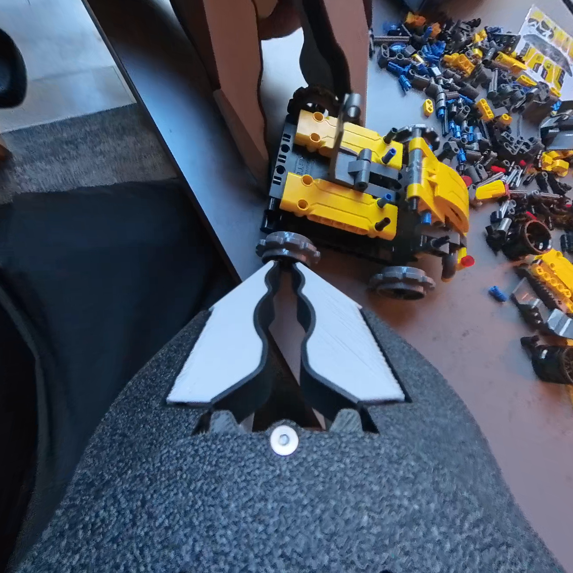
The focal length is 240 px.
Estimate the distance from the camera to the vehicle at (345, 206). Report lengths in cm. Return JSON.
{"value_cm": 14.8}

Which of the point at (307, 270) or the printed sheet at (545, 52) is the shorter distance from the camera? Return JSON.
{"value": "point at (307, 270)"}

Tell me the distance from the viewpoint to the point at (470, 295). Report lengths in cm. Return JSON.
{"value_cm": 19.9}

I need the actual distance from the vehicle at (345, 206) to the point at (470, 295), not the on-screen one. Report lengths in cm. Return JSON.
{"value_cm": 13.9}

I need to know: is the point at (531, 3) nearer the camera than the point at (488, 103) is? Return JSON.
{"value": false}

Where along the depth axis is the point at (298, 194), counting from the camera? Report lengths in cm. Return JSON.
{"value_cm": 14.3}

